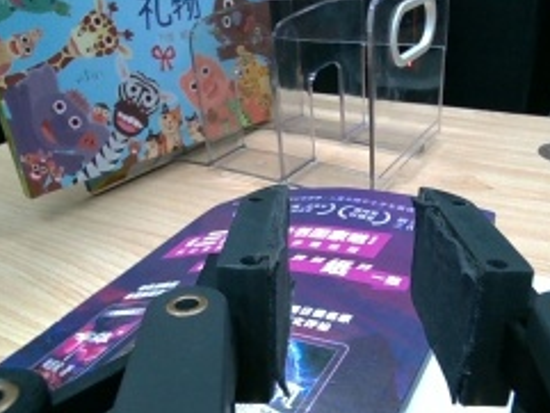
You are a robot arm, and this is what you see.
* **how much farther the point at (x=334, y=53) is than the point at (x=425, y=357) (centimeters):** 23.6
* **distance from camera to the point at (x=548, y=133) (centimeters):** 44.5
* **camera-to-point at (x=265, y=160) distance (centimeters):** 45.1
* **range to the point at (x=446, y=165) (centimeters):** 40.8
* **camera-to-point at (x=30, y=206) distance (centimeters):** 42.4
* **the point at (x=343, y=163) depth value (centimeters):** 42.8
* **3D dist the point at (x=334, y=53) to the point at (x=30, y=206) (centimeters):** 28.1
